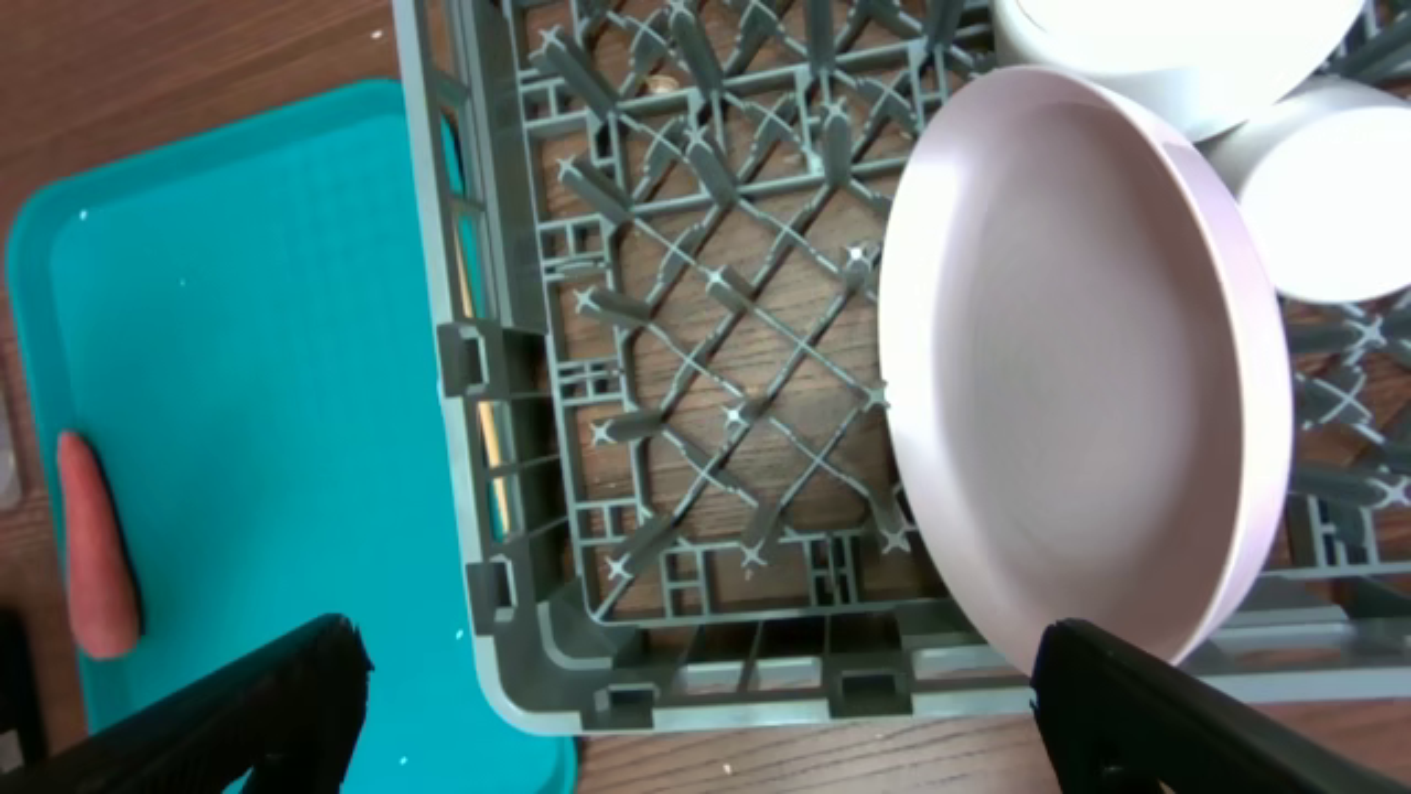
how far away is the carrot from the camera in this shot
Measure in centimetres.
The distance between the lens and the carrot is 40.9 centimeters.
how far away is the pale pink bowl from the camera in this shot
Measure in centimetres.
The distance between the lens and the pale pink bowl is 21.6 centimeters.
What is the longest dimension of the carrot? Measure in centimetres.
The object referred to as the carrot is roughly 13.4 centimeters long.
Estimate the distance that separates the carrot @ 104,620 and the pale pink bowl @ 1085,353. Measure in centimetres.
The 3D distance between the carrot @ 104,620 and the pale pink bowl @ 1085,353 comes to 52.0 centimeters.
